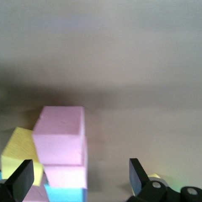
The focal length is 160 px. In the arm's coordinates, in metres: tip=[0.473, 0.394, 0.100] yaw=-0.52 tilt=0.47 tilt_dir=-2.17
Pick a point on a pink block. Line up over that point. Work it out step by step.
Pink block: pixel (60, 137)
Where the gripper would land: (87, 103)
Error right in the image ≈ -0.031 m
Error up in the image ≈ -0.006 m
Image right, in the arm's axes = (cos(yaw), sin(yaw)) = (cos(-0.52), sin(-0.52)) = (0.868, -0.497)
Image up, in the arm's axes = (-sin(yaw), cos(yaw)) = (0.497, 0.868)
Move = error right * image right + error up * image up = -0.031 * (0.868, -0.497) + (-0.006) * (0.497, 0.868) = (-0.030, 0.010) m
New position = tip + move = (0.473, 0.394) + (-0.030, 0.010) = (0.443, 0.404) m
Length of the move = sqrt((-0.030)^2 + 0.010^2) = 0.032 m
Lined up already (within 0.02 m)? 0.032 >= 0.02, so no
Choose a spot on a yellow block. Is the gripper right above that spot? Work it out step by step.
Yellow block: pixel (18, 153)
Where the gripper would land: (87, 103)
Error right in the image ≈ -0.099 m
Error up in the image ≈ -0.051 m
Image right, in the arm's axes = (cos(yaw), sin(yaw)) = (cos(-0.52), sin(-0.52)) = (0.868, -0.497)
Image up, in the arm's axes = (-sin(yaw), cos(yaw)) = (0.497, 0.868)
Move = error right * image right + error up * image up = -0.099 * (0.868, -0.497) + (-0.051) * (0.497, 0.868) = (-0.111, 0.005) m
New position = tip + move = (0.473, 0.394) + (-0.111, 0.005) = (0.362, 0.399) m
Length of the move = sqrt((-0.111)^2 + 0.005^2) = 0.111 m
Lined up (within 0.02 m)? 0.111 >= 0.02, so no
